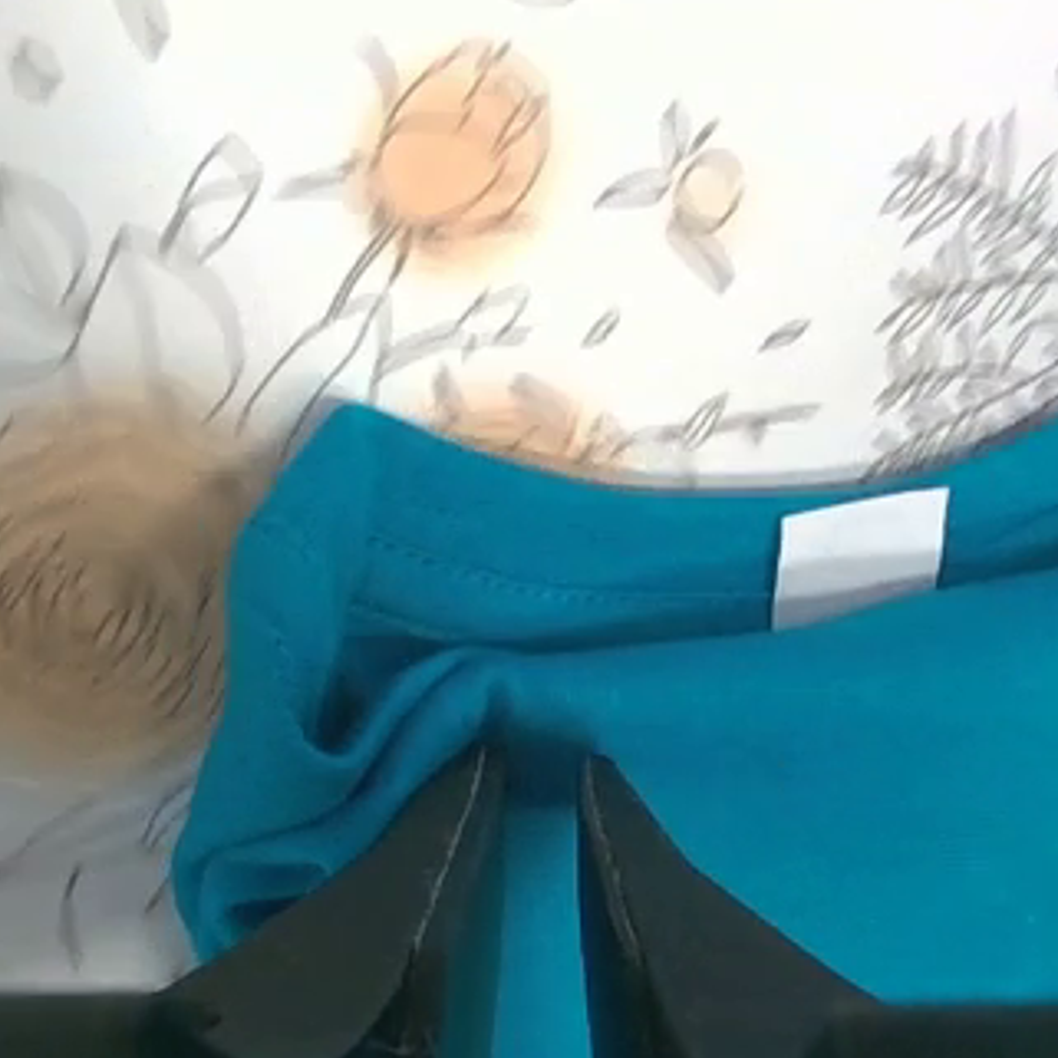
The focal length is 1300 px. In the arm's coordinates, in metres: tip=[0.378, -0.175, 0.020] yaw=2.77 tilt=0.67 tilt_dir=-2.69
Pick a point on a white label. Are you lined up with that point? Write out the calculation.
White label: at (848, 558)
Going straight down, the gripper lands at: (529, 778)
Offset right in the image ≈ 0.047 m
Offset up in the image ≈ 0.018 m
Image right, in the arm's axes = (cos(yaw), sin(yaw)) = (cos(2.77), sin(2.77)) = (-0.932, 0.363)
Image up, in the arm's axes = (-sin(yaw), cos(yaw)) = (-0.363, -0.932)
Move = offset right × image right + offset up × image up = 0.047 × (-0.932, 0.363) + 0.018 × (-0.363, -0.932) = (-0.050, 0.000) m
Target = tip + move = (0.378, -0.175) + (-0.050, 0.000) = (0.328, -0.175) m
Distance to move = √((-0.050)² + 0.000²) = 0.050 m
Lined up (within 0.02 m)? 0.050 ≥ 0.02, so no
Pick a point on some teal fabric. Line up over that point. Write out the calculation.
Teal fabric: at (1053, 776)
Going straight down, the gripper lands at: (529, 778)
Offset right in the image ≈ 0.080 m
Offset up in the image ≈ -0.017 m
Image right, in the arm's axes = (cos(yaw), sin(yaw)) = (cos(2.77), sin(2.77)) = (-0.932, 0.363)
Image up, in the arm's axes = (-sin(yaw), cos(yaw)) = (-0.363, -0.932)
Move = offset right × image right + offset up × image up = 0.080 × (-0.932, 0.363) + (-0.017) × (-0.363, -0.932) = (-0.068, 0.045) m
Target = tip + move = (0.378, -0.175) + (-0.068, 0.045) = (0.310, -0.130) m
Distance to move = √((-0.068)² + 0.045²) = 0.082 m
Lined up before the move (within 0.02 m)? 0.082 ≥ 0.02, so no
